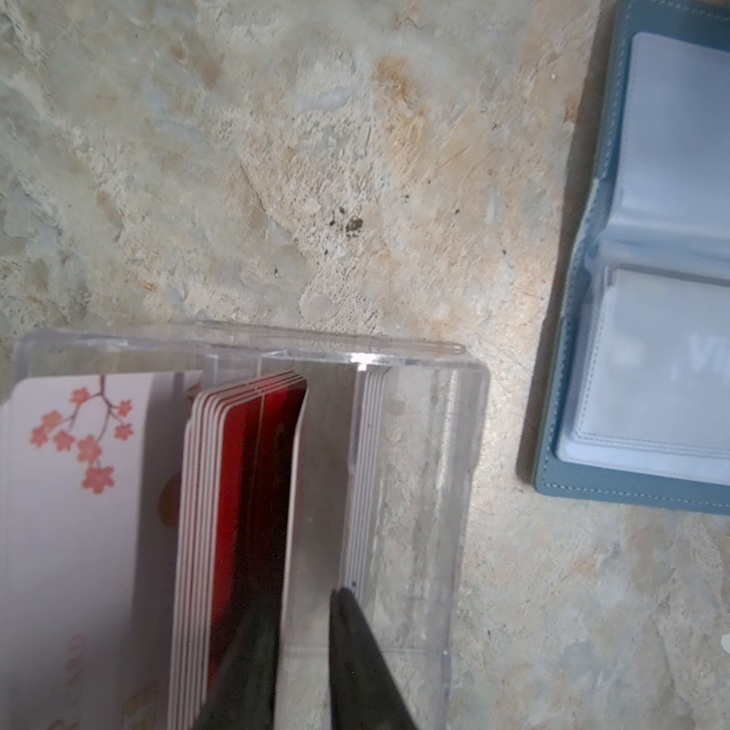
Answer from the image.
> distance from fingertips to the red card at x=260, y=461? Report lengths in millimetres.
about 32 mm
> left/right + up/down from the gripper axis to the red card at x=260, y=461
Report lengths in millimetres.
left: 8 mm, then up: 27 mm
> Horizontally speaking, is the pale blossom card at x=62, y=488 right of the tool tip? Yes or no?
no
